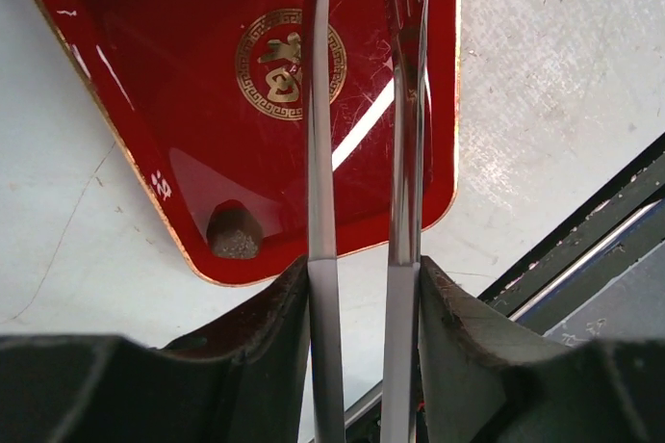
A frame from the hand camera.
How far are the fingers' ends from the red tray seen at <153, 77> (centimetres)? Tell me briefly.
13.4 cm.
